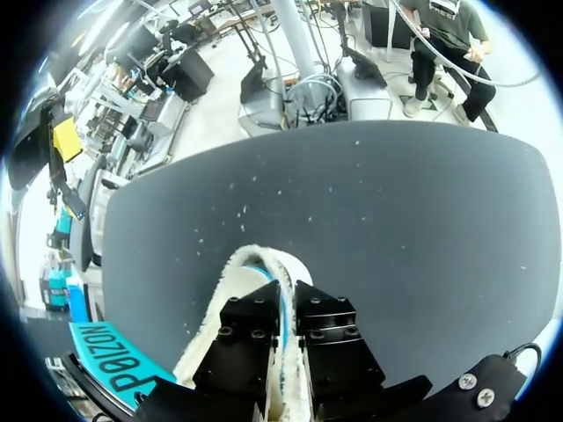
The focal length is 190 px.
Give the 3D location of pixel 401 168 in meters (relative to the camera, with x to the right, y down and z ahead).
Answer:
(0.121, -0.051, 0.166)

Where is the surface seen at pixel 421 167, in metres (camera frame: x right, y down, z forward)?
(0.146, -0.053, 0.158)

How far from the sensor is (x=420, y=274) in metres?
0.138

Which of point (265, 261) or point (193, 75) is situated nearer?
point (265, 261)

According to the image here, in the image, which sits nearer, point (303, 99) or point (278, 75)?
point (278, 75)

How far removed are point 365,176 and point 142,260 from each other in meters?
0.371

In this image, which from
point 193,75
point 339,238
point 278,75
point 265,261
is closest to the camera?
point 265,261

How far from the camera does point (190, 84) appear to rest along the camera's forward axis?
4.581 feet

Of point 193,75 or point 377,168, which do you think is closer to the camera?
point 377,168

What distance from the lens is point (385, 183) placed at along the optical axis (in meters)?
0.168

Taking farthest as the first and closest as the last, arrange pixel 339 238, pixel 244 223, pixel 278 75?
pixel 278 75
pixel 244 223
pixel 339 238

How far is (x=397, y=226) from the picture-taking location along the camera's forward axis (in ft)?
0.513

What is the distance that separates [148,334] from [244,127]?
98.9cm

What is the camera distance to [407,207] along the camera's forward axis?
156 mm

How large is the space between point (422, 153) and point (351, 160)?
0.291 feet

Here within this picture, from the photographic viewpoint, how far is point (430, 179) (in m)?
0.153

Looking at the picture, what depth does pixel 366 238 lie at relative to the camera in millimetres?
163

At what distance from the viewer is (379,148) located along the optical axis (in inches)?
6.98

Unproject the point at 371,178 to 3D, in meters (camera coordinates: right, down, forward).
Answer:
(0.086, -0.038, 0.173)

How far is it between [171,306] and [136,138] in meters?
2.161

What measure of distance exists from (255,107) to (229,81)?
46.33 inches

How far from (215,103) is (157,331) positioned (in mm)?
1835

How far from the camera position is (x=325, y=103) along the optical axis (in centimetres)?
84.4
